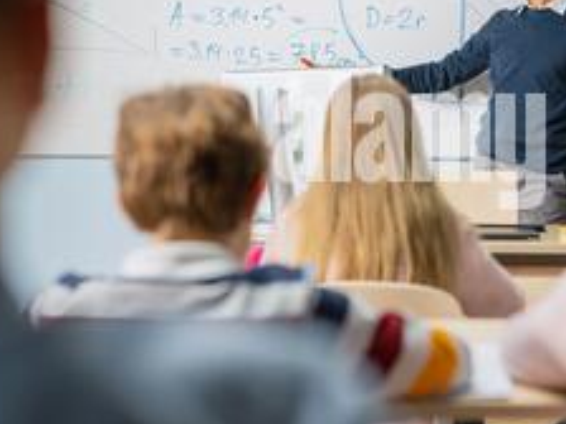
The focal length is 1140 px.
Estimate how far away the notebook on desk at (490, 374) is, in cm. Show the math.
Endpoints: (490, 342), (490, 400)
True size ~ 7.2 cm
Size in the image = 400 - 342 = 58 px
Distance = focal length * true size / size in the image = 1140 * 7.2 / 58 = 141.5 cm
